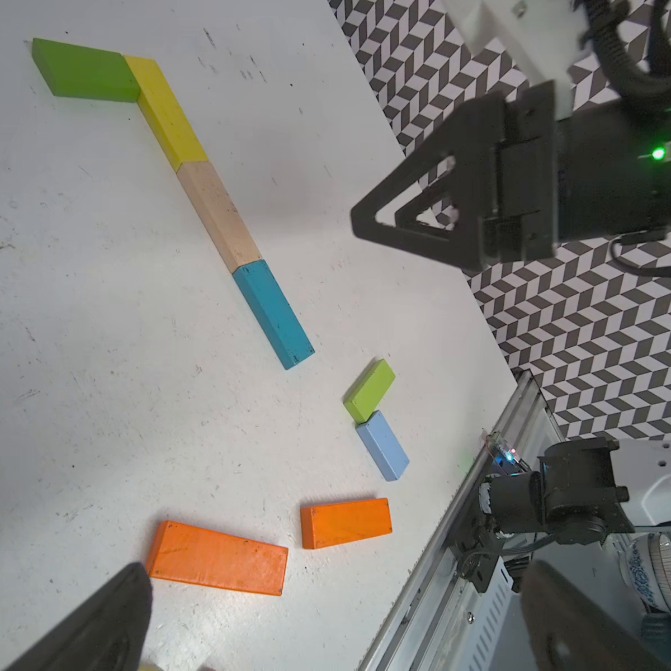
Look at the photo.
Prompt: Distance of the green block near (81, 71) from the gripper fingertips?
Response: Around 351 millimeters to the green block near (81, 71).

Prompt: Distance of the yellow block near (159, 105) from the gripper fingertips?
Response: Around 355 millimeters to the yellow block near (159, 105).

Prompt: Distance of the orange block near (196, 555) from the gripper fingertips?
Response: Around 165 millimeters to the orange block near (196, 555).

